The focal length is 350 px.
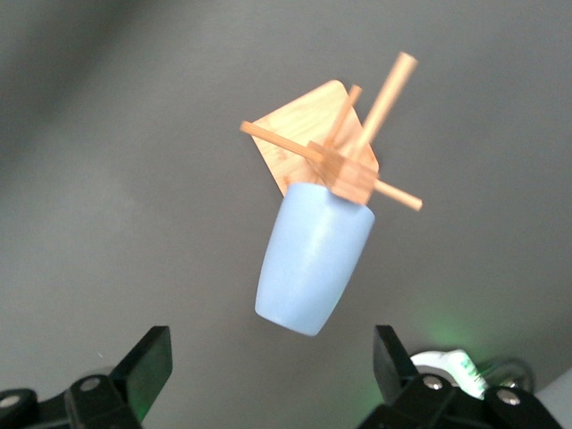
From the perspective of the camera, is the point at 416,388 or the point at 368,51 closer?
the point at 416,388

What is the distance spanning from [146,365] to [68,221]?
55.9cm

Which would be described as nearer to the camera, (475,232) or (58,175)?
(58,175)

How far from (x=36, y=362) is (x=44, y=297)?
5.50 inches

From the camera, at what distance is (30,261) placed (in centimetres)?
59.8

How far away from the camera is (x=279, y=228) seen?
278mm

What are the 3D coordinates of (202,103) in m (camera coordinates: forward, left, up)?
(0.541, 0.135, 0.177)

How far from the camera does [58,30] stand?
51.0cm

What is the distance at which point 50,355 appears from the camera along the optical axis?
0.644 metres

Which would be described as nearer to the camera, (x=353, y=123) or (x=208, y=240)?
(x=353, y=123)

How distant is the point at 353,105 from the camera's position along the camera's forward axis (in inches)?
21.50

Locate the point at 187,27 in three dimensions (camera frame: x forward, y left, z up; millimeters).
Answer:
(513, 151, 282)

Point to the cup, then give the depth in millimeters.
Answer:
[312, 264], 255 millimeters

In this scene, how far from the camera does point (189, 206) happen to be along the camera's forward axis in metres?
0.581

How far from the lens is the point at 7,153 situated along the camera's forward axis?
21.75 inches

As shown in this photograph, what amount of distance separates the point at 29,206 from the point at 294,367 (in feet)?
1.803

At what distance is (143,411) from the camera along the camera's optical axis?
0.404ft

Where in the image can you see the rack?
(343,156)

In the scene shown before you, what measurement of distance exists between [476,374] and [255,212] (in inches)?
20.20
